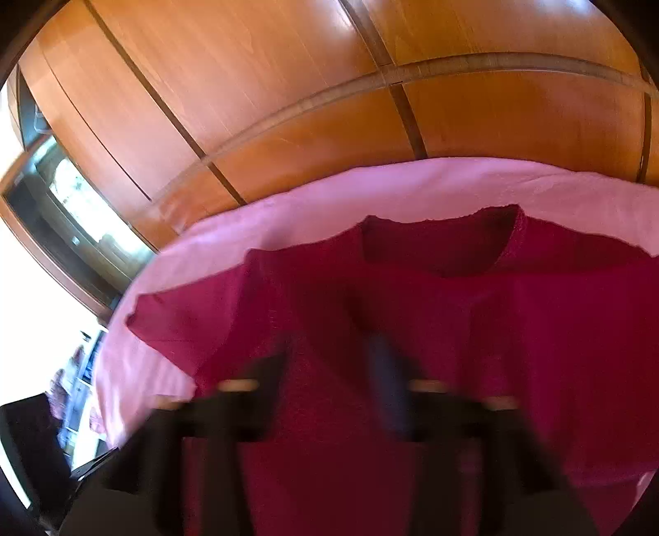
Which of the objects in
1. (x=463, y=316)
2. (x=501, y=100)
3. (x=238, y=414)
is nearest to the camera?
(x=238, y=414)

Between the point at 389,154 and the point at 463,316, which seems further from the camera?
the point at 389,154

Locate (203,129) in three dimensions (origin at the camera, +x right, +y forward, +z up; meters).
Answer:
(-0.243, 0.399, 0.287)

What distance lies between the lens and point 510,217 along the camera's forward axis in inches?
6.09

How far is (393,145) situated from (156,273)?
0.635 metres

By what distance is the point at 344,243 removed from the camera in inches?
9.04

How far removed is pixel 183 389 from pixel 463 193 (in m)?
0.420

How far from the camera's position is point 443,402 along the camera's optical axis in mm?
68

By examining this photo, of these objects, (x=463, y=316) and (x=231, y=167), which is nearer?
(x=463, y=316)

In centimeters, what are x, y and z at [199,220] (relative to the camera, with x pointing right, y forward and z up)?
(-36.7, 65.7, 15.7)

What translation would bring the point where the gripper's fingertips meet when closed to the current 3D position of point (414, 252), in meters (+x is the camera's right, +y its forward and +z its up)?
(0.072, 0.071, 0.055)

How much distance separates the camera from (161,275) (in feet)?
1.804

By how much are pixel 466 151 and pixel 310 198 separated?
243 mm

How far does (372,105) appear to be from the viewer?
0.288m

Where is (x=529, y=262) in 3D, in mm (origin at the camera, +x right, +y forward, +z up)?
(140, 133, 8)

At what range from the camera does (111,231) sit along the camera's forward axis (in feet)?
7.261

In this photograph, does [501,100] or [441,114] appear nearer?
[501,100]

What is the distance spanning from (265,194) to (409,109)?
0.343m

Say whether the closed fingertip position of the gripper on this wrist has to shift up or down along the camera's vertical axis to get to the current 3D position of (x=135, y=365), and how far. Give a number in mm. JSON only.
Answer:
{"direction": "down", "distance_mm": 140}

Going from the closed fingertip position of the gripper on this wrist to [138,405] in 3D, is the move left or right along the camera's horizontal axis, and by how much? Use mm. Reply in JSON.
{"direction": "left", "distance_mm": 321}

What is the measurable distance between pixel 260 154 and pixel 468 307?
1.417 ft

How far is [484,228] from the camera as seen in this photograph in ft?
0.575

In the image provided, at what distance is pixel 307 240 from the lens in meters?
0.319

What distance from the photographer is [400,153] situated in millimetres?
336

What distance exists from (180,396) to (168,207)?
1.991ft

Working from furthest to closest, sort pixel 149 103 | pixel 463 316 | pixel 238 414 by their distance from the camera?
pixel 149 103 > pixel 463 316 > pixel 238 414

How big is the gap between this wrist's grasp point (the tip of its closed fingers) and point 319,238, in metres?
0.198
